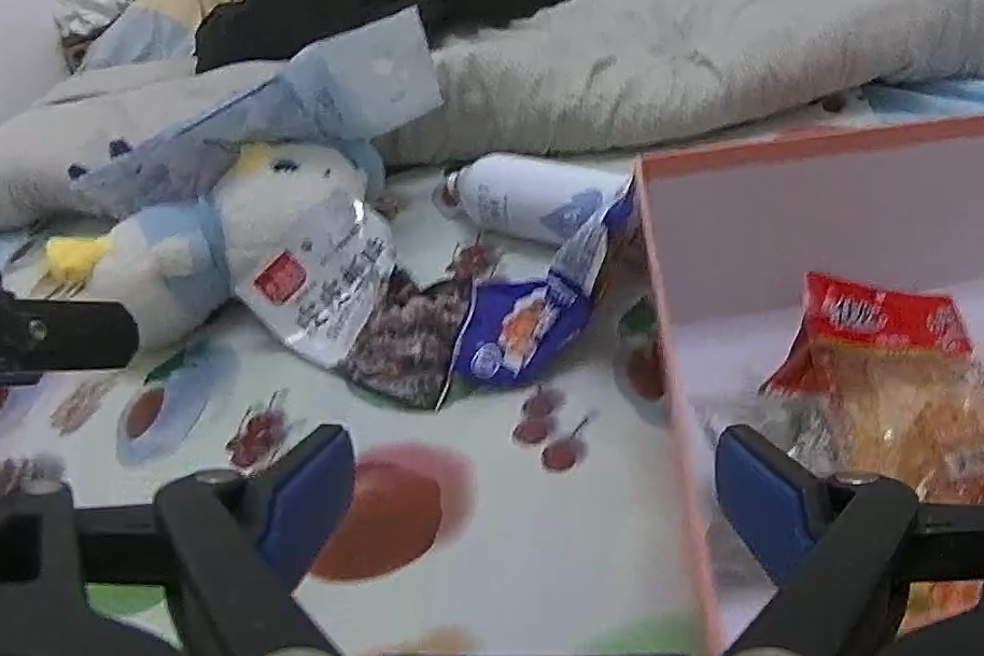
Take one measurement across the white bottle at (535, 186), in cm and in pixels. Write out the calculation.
Real size ≈ 5.9 cm
Edges: (525, 238), (541, 158)
Size in pixels = √((541 - 525)² + (238 - 158)²) = 82 px
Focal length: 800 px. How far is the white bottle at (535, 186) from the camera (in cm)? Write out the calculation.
Distance = focal length × real size / size in pixels = 800 × 5.9 / 82 = 57.6 cm
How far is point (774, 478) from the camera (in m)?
0.100
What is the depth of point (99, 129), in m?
0.776
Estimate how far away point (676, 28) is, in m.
0.733
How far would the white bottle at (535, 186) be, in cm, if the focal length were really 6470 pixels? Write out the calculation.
Distance = focal length × real size / size in pixels = 6470 × 5.9 / 82 = 465.5 cm
